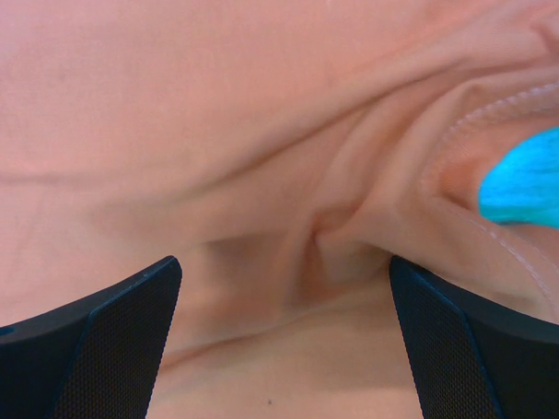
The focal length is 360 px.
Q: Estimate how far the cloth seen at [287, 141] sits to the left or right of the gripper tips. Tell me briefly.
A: 0.002 m right.
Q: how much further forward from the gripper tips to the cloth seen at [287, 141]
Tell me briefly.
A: Close to 0.043 m.
